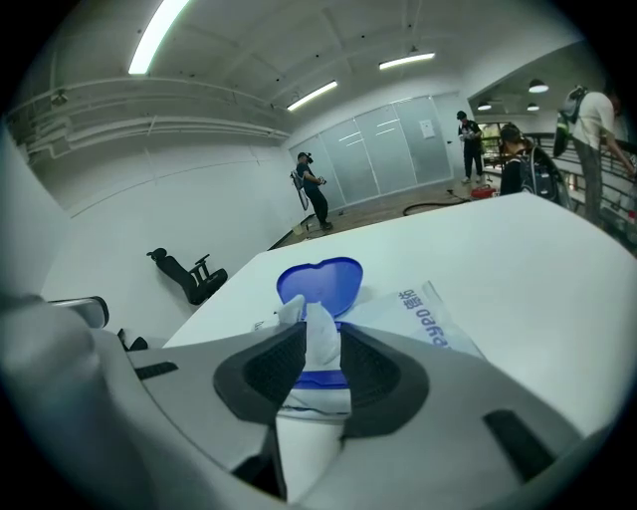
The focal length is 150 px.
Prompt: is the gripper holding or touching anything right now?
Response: it looks like it has a white and blue wrapper-like piece between its fingers.

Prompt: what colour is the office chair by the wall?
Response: black

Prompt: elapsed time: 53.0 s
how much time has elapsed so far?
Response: 53.0 seconds

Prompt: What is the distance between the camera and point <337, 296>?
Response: 0.15 meters

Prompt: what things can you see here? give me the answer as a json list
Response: ["gripper", "white table", "blue translucent object", "white packet", "office chair", "people", "backpacks", "ceiling lights", "glass partition", "railing"]

